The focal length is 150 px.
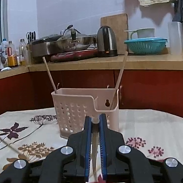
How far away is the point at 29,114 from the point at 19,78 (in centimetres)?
51.2

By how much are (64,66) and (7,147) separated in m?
0.60

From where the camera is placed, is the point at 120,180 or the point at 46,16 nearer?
the point at 120,180

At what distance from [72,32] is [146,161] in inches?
35.49

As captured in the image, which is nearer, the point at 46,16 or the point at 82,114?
the point at 82,114

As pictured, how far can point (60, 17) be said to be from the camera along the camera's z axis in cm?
151.4

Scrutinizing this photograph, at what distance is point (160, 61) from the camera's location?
1.899 feet

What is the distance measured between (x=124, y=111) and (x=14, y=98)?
2.670 feet

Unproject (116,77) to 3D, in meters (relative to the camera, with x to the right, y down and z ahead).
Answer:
(0.126, -0.067, 0.740)

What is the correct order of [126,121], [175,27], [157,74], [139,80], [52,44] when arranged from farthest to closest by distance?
[52,44] → [175,27] → [139,80] → [157,74] → [126,121]

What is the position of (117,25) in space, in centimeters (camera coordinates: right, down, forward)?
(22.0, -54.8, 116.4)

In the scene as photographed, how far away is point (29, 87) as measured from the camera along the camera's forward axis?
1134mm

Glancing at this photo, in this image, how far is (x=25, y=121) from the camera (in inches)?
23.33

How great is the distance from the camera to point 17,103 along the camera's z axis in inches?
41.44

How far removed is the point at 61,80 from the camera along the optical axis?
0.95m

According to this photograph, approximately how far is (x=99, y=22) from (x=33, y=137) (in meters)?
1.17

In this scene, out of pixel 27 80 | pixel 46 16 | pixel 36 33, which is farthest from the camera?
pixel 36 33

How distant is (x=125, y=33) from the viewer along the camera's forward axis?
113.5 centimetres

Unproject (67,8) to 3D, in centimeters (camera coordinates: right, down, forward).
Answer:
(-26.0, -88.6, 143.3)

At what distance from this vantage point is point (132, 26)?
114.1cm

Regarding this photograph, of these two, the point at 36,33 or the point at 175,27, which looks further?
the point at 36,33

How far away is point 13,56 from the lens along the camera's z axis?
4.404 feet

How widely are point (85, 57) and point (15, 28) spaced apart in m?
1.08
